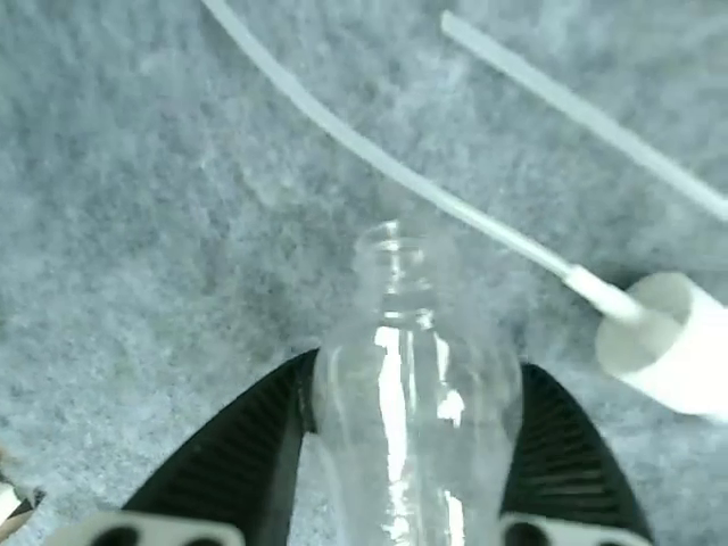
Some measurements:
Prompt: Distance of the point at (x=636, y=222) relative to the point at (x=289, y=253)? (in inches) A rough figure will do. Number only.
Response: 3

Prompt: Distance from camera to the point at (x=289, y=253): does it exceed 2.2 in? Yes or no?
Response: yes

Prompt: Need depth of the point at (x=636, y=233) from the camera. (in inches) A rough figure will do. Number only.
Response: 4

